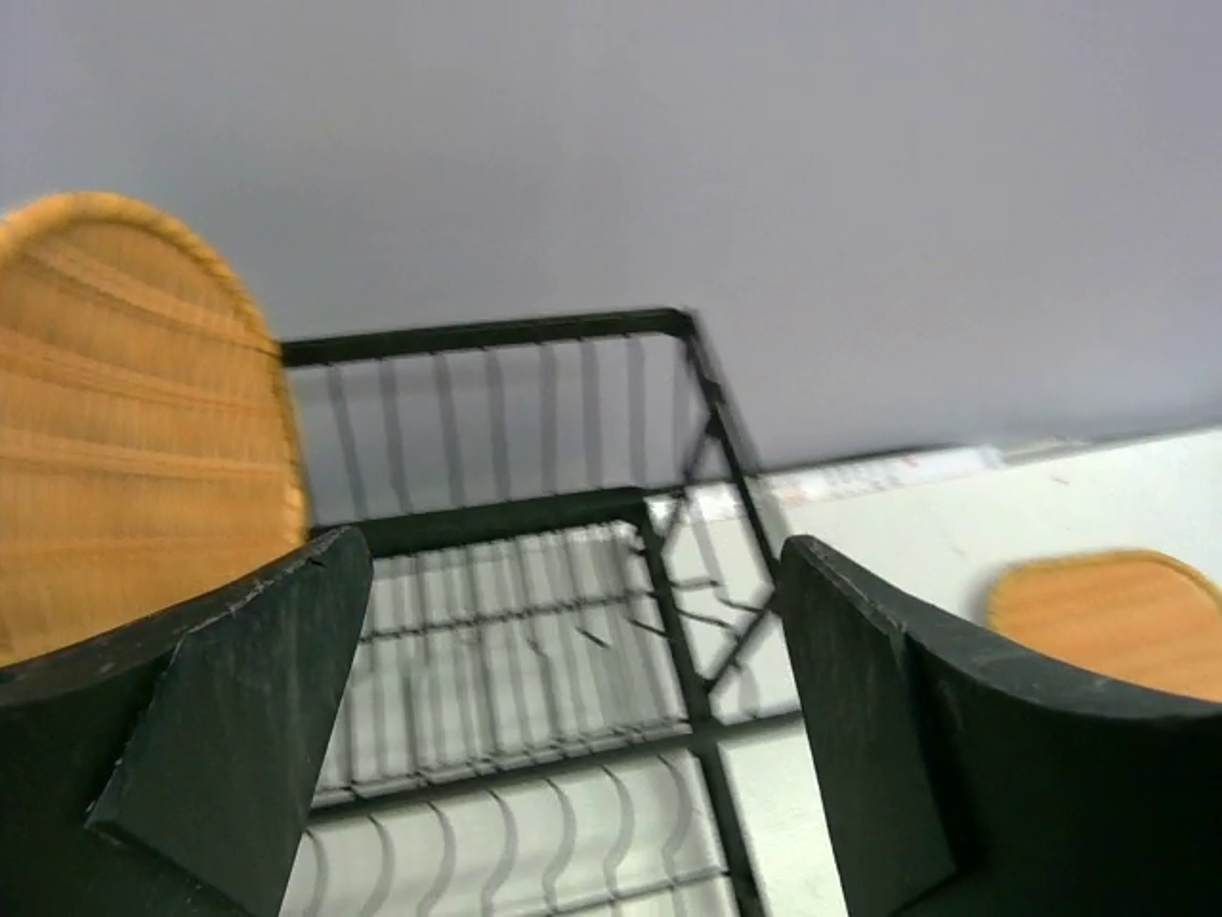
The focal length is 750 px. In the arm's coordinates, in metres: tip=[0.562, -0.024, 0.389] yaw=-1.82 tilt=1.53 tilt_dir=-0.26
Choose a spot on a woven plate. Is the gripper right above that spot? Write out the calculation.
Woven plate: pixel (149, 472)
Where the gripper would land: (536, 859)
Offset right in the picture ≈ -0.139 m
Offset up in the picture ≈ 0.072 m
Picture right, in the arm's axes = (cos(yaw), sin(yaw)) = (cos(-1.82), sin(-1.82)) = (-0.247, -0.969)
Picture up, in the arm's axes = (-sin(yaw), cos(yaw)) = (0.969, -0.247)
Move = offset right · picture right + offset up · picture up = -0.139 · (-0.247, -0.969) + 0.072 · (0.969, -0.247) = (0.104, 0.117) m
Goal = tip + move = (0.562, -0.024) + (0.104, 0.117) = (0.666, 0.093) m
Length of the move = √(0.104² + 0.117²) = 0.157 m
Lined up (within 0.02 m)? 0.157 ≥ 0.02, so no
